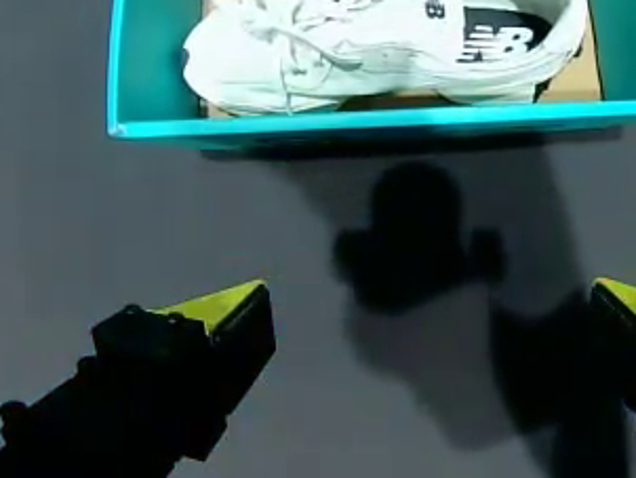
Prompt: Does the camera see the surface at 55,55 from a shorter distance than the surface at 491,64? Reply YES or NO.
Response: NO

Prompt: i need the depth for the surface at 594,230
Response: Depth: 13.4 inches.

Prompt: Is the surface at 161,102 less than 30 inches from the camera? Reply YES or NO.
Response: YES

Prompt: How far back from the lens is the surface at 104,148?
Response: About 15.3 inches.

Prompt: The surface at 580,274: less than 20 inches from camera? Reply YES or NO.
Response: YES

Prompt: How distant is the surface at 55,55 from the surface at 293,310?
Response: ~13.7 inches

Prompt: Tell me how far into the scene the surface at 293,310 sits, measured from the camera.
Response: I'd estimate 15.1 inches.

